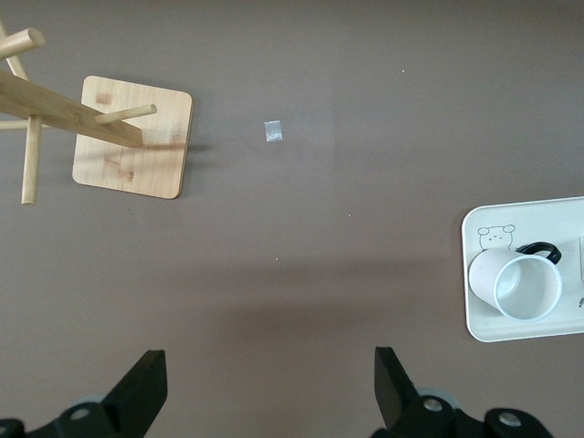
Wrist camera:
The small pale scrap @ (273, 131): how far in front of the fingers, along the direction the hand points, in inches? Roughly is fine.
15

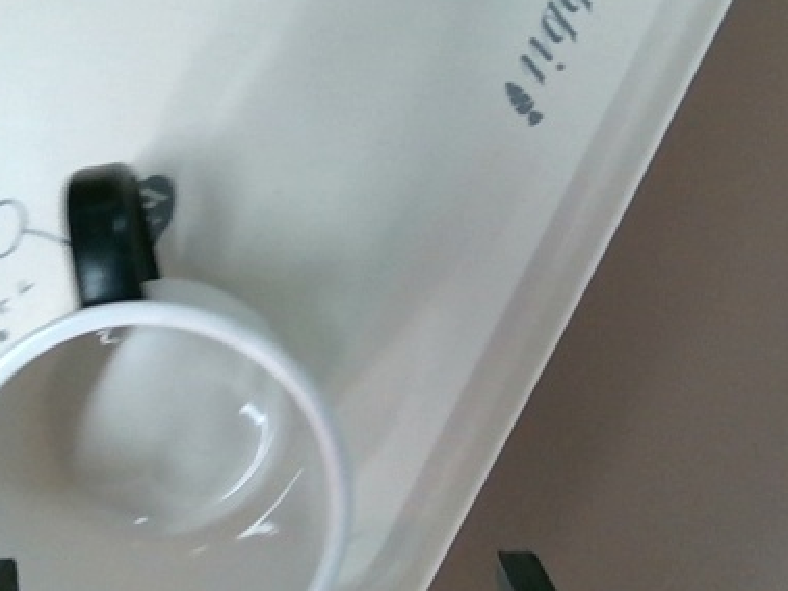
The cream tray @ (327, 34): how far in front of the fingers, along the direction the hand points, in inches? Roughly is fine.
4

